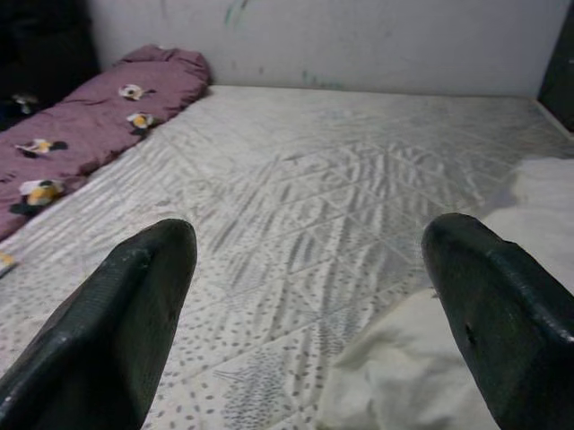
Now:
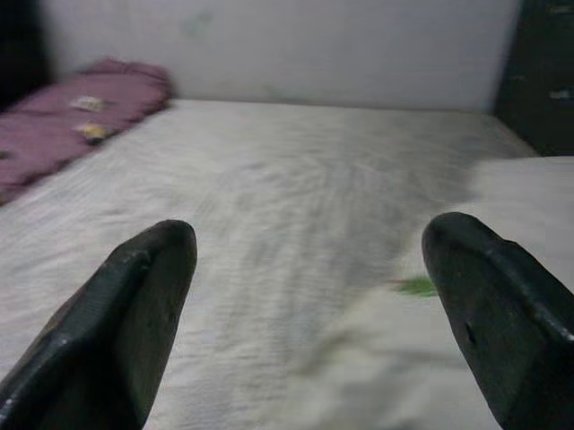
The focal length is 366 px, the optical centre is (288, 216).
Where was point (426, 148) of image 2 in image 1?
[466, 139]
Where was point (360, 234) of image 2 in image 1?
[397, 230]
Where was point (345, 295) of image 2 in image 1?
[381, 291]
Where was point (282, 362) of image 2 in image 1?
[322, 353]
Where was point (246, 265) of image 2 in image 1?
[287, 259]
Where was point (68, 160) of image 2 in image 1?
[119, 150]
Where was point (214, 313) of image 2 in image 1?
[260, 304]
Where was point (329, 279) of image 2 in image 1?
[366, 275]
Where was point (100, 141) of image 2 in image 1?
[147, 130]
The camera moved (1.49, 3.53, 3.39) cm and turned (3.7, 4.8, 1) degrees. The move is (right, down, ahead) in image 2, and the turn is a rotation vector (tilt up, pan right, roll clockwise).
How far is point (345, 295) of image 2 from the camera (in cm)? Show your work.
In image 1: (381, 291)
Lens distortion: small
With the camera's turn undone = (381, 291) rotated by (-3.7, -4.8, -1) degrees = (352, 313)
Disparity in y = 313 - 295 = 18 px
Pixels from centre = 313 - 216 = 97 px
Depth = (focal length * move down - pixels from centre * move ahead) / disparity = (366 * 3.53 - 97 * 3.39) / 18 = (1291.98 - 328.83) / 18 = 963.15 / 18 = 53.5 cm
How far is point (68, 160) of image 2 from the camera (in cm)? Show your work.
In image 1: (119, 150)
Lens distortion: small
With the camera's turn undone = (119, 150) rotated by (-3.7, -4.8, -1) degrees = (81, 175)
Disparity in y = 175 - 160 = 15 px
Pixels from centre = 175 - 216 = -41 px
Depth = (focal length * move down - pixels from centre * move ahead) / disparity = (366 * 3.53 - (-41) * 3.39) / 15 = (1291.98 - (-138.99)) / 15 = 1430.97 / 15 = 95.4 cm
